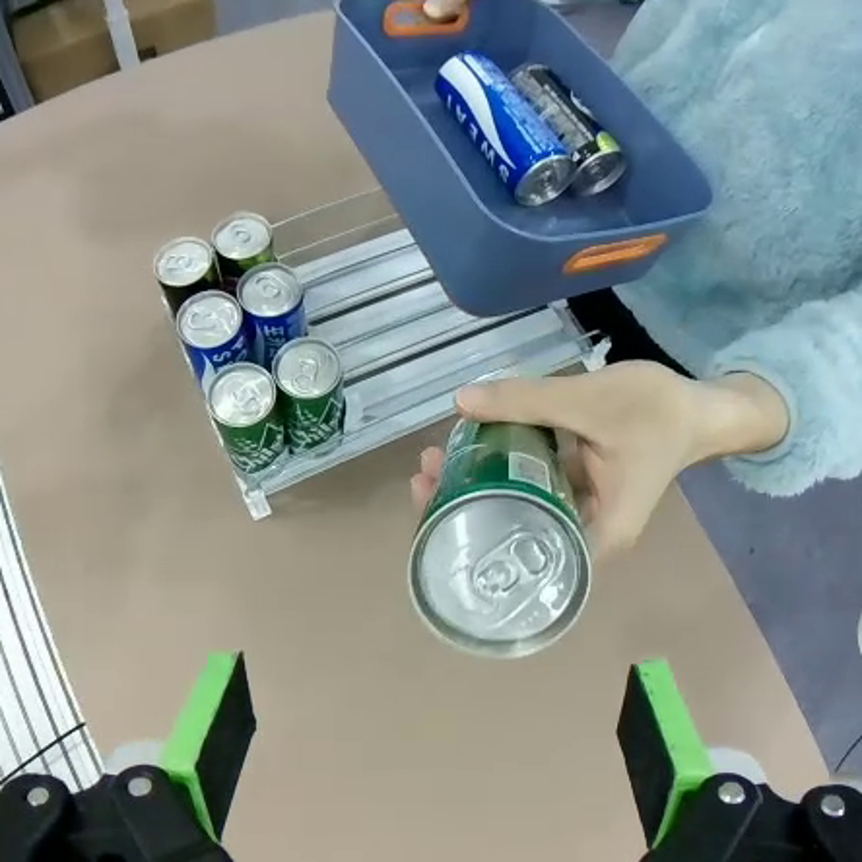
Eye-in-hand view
How much jaw opening does the green can seen at column 245, row 414 require? (Unit: inches) A rough figure will do. Spell it out. Two inches.
Between the blue beverage can seen at column 272, row 292 and the green can seen at column 245, row 414, what's the distance? (Unit: inches) A rough figure will do. Spell it out. Four inches.
